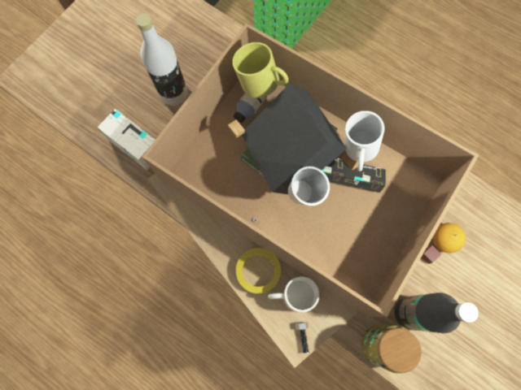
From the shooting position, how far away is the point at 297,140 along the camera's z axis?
3.068ft

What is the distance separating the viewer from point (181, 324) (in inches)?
74.91

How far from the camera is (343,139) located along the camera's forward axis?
112.6 cm

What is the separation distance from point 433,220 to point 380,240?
0.156 metres

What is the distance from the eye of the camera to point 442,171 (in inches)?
41.93

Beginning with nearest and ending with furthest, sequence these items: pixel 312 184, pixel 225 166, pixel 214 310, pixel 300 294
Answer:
pixel 312 184 < pixel 300 294 < pixel 225 166 < pixel 214 310

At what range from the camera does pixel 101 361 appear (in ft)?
6.121

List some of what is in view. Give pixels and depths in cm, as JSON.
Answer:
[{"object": "cup", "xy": [308, 187], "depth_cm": 96.5}, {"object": "box", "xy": [291, 138], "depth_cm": 94.5}]

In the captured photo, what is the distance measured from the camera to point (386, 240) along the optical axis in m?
1.056

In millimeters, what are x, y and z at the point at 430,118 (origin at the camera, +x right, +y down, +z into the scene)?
(833, -377, 2147)

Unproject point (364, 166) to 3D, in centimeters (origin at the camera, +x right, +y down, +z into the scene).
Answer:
(25.1, -7.0, 105.7)

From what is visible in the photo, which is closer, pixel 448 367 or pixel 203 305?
pixel 448 367

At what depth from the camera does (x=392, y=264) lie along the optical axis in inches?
40.96

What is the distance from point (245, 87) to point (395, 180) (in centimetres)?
43.7

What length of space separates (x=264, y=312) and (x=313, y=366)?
38.32 inches

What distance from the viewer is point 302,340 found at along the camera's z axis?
98.6 cm

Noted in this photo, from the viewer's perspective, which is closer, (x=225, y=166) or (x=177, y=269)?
(x=225, y=166)

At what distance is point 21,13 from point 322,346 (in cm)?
228.2
